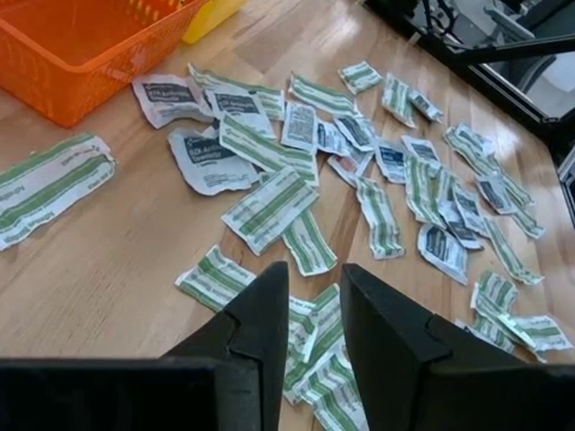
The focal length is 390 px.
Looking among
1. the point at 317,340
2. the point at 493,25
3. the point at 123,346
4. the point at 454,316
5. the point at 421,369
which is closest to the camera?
the point at 421,369

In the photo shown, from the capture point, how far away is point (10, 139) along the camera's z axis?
210mm

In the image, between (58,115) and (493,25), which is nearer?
(58,115)

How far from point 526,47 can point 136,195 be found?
66.5 cm

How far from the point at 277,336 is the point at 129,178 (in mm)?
191

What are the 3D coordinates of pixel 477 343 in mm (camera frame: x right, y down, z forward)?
(31, 21, 64)

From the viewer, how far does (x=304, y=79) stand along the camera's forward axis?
407 mm

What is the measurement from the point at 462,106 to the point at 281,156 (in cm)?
42.4

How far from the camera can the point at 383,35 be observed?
615mm

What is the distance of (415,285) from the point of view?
1.017ft

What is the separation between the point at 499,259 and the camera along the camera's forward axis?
39.6 centimetres

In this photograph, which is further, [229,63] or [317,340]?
[229,63]

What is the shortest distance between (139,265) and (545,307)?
387mm

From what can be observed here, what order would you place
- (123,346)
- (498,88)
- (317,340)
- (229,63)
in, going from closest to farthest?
(123,346)
(317,340)
(229,63)
(498,88)

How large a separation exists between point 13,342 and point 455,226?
36.2cm

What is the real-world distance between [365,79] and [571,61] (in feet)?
13.21

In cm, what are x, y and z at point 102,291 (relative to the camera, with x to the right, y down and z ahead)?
(-9.2, 3.8, 19.1)

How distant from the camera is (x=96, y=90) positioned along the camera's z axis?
0.23 metres

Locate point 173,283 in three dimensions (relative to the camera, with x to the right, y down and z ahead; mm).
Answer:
(-63, 38, 211)

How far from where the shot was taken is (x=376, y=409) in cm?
7.7

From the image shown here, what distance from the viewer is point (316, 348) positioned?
0.749 feet

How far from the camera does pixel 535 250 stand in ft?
1.48

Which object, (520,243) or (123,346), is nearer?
(123,346)
